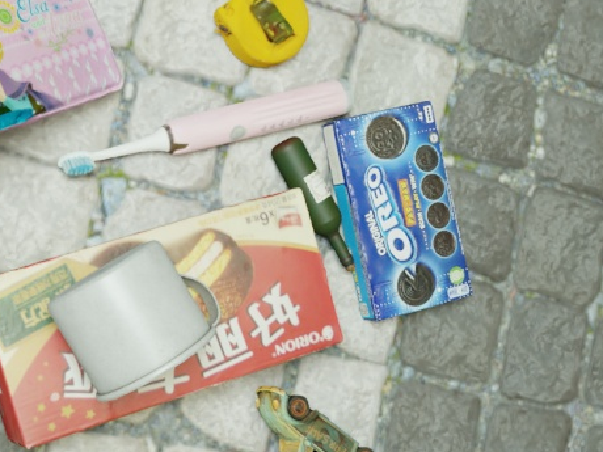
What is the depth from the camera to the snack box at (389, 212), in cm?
88.5
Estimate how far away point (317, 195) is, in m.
0.855
